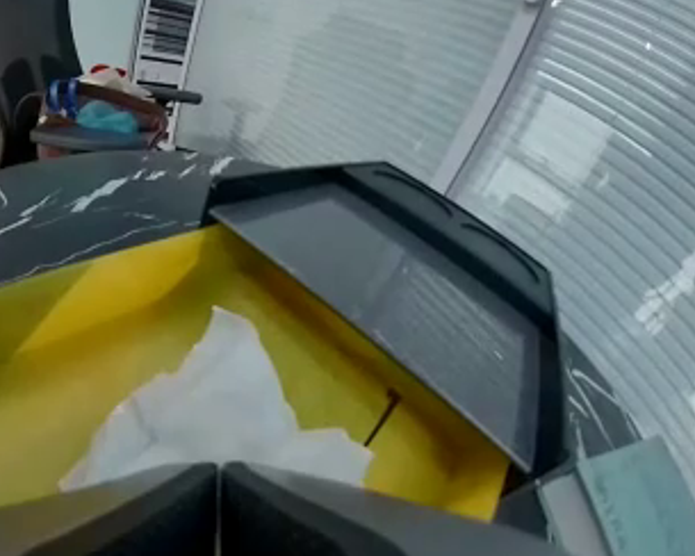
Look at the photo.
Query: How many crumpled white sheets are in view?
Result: Just one
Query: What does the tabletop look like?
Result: Black with white marble-like veins
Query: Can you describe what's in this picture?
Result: A gripper hovers over a yellow container holding a crumpled white sheet, next to a black tray-like object on a dark marbled table, with a chair and window blinds in the background.
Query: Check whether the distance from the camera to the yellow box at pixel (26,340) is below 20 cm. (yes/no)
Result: yes
